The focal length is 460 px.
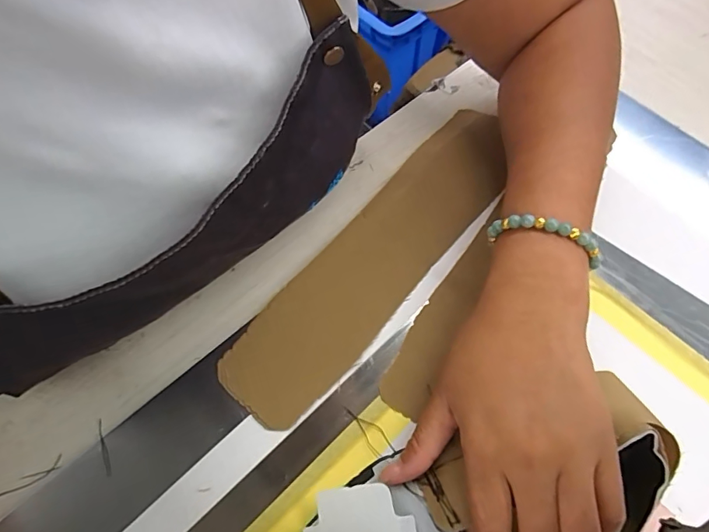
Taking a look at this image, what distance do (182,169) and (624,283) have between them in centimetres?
29.0

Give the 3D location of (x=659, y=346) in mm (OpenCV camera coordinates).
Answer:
(199, 52, 293)

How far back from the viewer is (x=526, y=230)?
0.26 metres

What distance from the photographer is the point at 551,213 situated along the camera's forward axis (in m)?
0.25

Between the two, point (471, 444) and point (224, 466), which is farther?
point (224, 466)

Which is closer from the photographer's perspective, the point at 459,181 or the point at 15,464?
the point at 15,464

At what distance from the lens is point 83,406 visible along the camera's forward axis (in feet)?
0.95

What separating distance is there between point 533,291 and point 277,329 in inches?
6.25

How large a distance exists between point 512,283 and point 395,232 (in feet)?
0.36

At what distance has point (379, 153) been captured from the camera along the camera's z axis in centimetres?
37.3

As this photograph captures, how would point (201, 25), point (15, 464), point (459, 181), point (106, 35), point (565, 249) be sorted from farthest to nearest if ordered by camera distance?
point (459, 181), point (15, 464), point (565, 249), point (201, 25), point (106, 35)

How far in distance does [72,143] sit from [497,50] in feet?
0.88

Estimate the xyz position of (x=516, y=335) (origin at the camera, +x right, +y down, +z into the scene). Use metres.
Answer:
(0.085, 0.036, 0.237)

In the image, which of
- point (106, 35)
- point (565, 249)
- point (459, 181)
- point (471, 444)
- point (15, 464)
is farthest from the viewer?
point (459, 181)

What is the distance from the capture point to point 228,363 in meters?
0.29

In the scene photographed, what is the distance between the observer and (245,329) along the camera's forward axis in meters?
0.30

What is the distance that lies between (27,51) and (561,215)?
0.825 feet

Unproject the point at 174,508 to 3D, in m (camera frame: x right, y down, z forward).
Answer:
(-0.099, 0.134, 0.257)

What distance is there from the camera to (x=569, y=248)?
0.826ft

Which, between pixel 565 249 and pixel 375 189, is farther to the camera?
pixel 375 189

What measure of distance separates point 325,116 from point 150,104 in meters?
0.10

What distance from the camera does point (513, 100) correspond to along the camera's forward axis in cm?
32.0

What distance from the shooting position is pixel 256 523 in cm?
25.2
